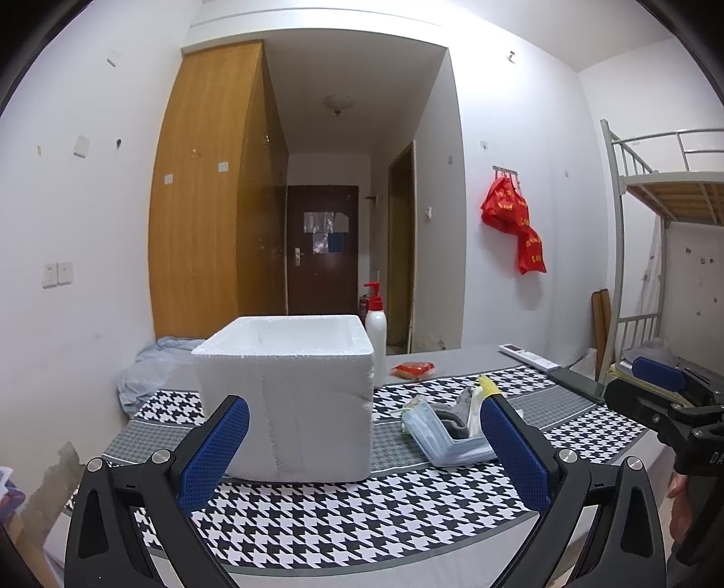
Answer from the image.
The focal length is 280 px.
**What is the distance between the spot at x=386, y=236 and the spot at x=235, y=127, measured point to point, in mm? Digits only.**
2105

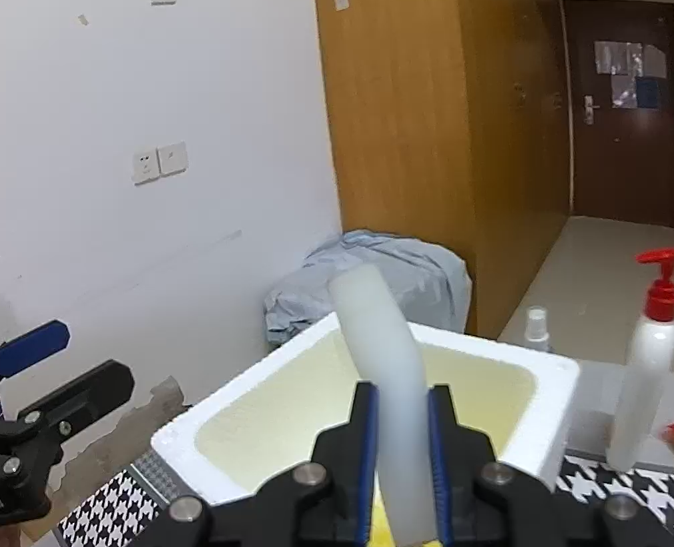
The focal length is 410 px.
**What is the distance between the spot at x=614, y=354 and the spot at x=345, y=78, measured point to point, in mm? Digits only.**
1625

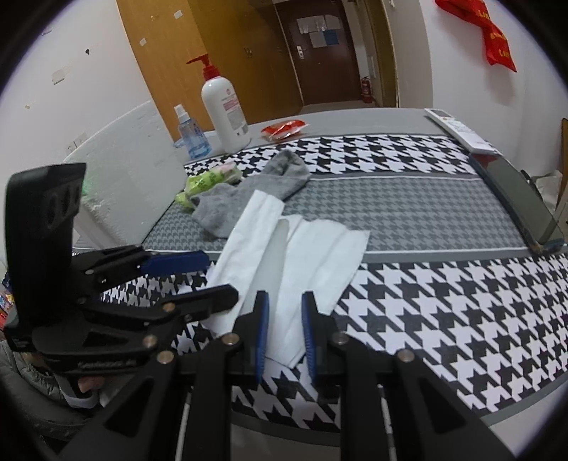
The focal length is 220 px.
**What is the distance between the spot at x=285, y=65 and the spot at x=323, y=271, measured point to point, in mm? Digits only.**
3389

